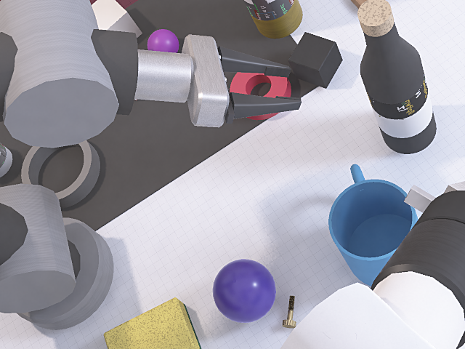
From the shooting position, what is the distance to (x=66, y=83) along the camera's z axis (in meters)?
0.71

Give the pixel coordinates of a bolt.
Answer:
(289, 319)

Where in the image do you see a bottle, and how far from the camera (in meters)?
[394, 81], 0.838 meters

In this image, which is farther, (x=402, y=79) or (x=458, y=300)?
(x=402, y=79)

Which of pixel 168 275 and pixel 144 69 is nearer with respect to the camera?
pixel 144 69

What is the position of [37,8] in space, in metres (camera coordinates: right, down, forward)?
(-0.165, -0.141, 0.744)

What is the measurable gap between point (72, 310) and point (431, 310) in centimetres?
57.6

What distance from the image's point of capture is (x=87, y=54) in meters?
0.73

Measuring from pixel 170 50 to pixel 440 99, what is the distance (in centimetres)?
33.7

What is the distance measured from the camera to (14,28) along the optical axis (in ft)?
2.43

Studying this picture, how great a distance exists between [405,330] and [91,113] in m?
0.39

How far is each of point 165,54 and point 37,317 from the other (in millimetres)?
368

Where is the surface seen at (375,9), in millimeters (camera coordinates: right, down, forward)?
(128, -146, 780)

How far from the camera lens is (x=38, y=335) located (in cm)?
101.6

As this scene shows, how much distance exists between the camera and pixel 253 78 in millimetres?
1051

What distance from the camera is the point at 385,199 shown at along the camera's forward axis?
904 mm

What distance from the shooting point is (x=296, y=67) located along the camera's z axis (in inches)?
40.23

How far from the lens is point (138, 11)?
1171 millimetres

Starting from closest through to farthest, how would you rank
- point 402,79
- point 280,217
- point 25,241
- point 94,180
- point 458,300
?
point 458,300
point 402,79
point 25,241
point 280,217
point 94,180
